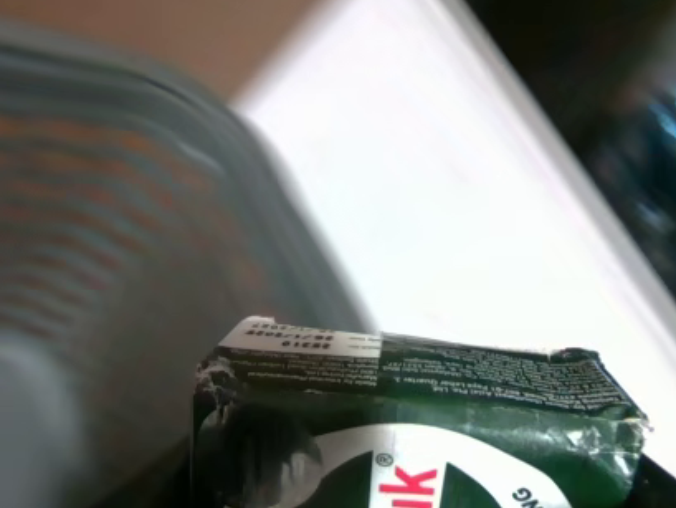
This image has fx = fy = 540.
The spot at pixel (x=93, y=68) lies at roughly 27.4 centimetres from the camera.
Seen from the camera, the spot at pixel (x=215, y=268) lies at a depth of 35.9 centimetres.
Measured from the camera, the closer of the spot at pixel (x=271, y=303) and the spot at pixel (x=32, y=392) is the spot at pixel (x=271, y=303).
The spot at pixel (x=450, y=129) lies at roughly 51.5 centimetres from the camera.
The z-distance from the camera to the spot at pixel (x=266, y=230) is 34.7 centimetres.
